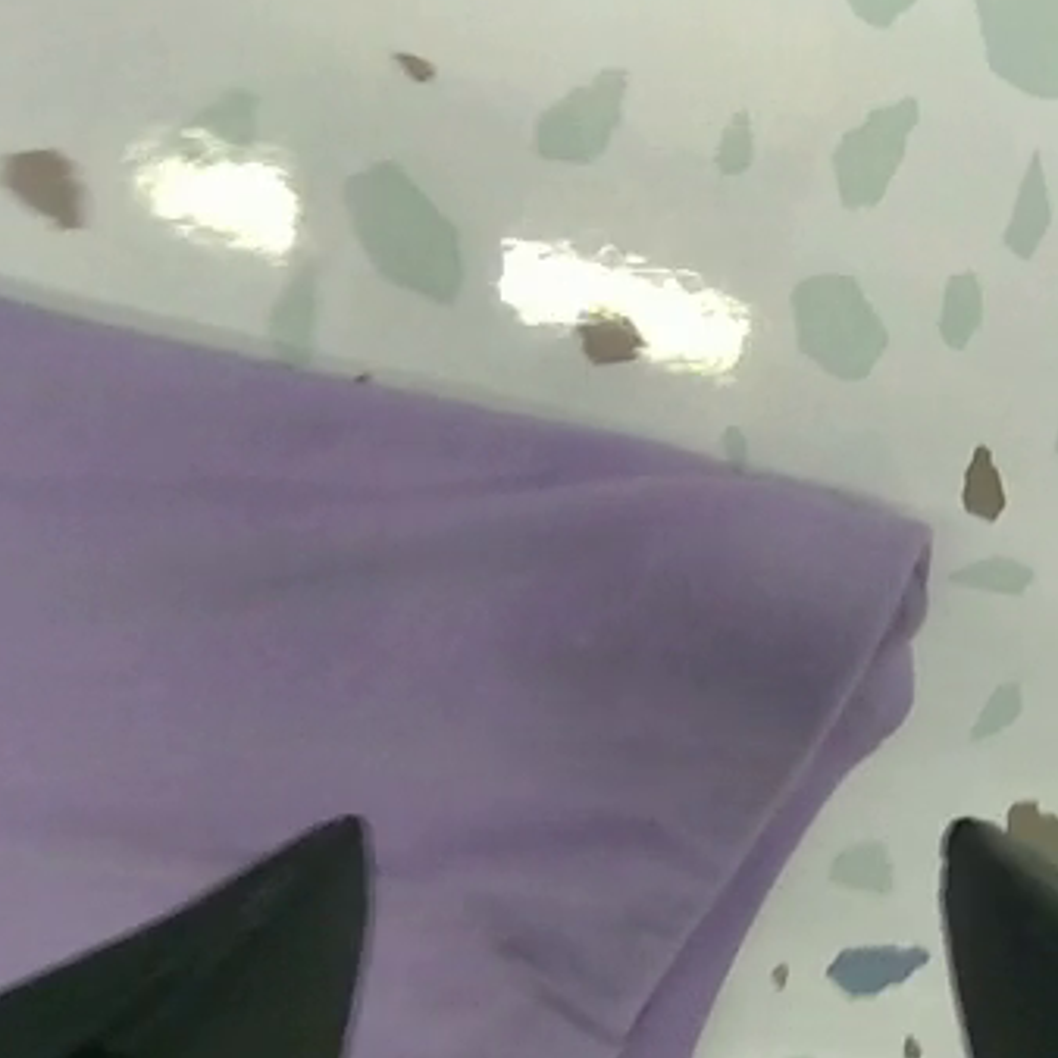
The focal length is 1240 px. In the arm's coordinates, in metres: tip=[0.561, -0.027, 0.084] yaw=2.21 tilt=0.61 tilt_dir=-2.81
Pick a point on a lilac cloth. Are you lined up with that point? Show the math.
Lilac cloth: pixel (35, 615)
Going straight down, the gripper lands at: (581, 702)
Error right in the picture ≈ -0.082 m
Error up in the picture ≈ 0.019 m
Picture right, in the arm's axes = (cos(yaw), sin(yaw)) = (cos(2.21), sin(2.21)) = (-0.597, 0.803)
Picture up, in the arm's axes = (-sin(yaw), cos(yaw)) = (-0.803, -0.597)
Move = error right * picture right + error up * picture up = -0.082 * (-0.597, 0.803) + 0.019 * (-0.803, -0.597) = (0.034, -0.077) m
Goal = tip + move = (0.561, -0.027) + (0.034, -0.077) = (0.595, -0.104) m
Length of the move = sqrt(0.034^2 + (-0.077)^2) = 0.084 m
Lined up (within 0.02 m)? 0.084 >= 0.02, so no
